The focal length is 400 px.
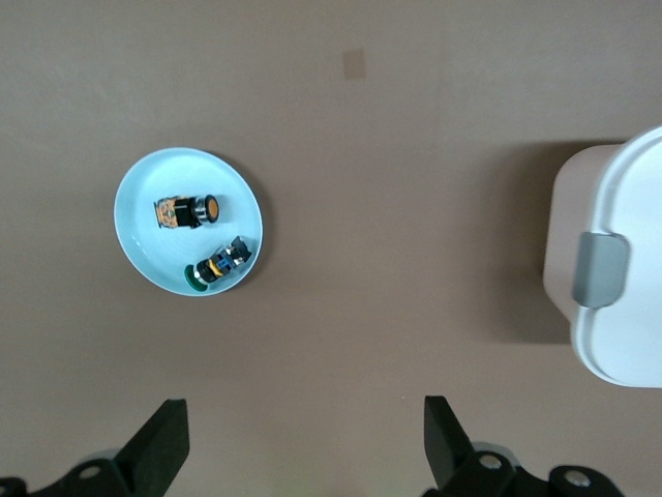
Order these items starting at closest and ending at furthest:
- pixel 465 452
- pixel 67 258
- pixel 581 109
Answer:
pixel 465 452
pixel 581 109
pixel 67 258

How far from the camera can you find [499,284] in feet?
1.648

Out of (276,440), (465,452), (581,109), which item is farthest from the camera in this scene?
(276,440)

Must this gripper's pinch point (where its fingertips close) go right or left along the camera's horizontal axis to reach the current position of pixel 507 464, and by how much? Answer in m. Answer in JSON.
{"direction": "right", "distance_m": 0.055}

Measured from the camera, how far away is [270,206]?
1.615 feet

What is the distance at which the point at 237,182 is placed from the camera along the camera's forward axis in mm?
481

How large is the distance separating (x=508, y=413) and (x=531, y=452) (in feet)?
0.253

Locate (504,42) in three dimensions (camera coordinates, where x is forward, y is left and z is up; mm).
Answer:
(424, -181, 224)

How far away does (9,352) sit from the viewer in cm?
57.8

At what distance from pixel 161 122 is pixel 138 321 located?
0.883 ft

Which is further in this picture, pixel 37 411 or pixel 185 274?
pixel 37 411

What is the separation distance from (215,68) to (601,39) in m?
0.416

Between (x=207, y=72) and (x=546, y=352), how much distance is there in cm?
54.5

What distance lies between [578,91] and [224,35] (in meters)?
0.392

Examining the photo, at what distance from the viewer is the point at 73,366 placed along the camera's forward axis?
1.896ft

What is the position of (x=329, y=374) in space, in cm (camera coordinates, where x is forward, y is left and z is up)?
(55.4, 0.7, -16.8)

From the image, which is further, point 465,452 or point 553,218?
point 553,218

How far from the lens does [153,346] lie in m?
0.560

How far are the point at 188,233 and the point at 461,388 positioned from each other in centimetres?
41.9

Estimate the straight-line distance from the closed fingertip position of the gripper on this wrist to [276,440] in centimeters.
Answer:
48.7

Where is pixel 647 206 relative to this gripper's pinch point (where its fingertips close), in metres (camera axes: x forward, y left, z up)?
(0.151, -0.258, 0.099)

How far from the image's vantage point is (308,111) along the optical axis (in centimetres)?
45.7

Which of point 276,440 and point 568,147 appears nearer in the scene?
point 568,147

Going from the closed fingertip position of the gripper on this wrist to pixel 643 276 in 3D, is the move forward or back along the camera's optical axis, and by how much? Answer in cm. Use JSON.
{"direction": "forward", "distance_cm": 16.6}

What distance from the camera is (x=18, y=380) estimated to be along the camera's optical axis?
0.591 m

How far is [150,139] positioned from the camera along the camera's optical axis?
1.565 feet

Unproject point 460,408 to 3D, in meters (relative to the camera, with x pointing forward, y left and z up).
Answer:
(0.557, -0.177, -0.217)
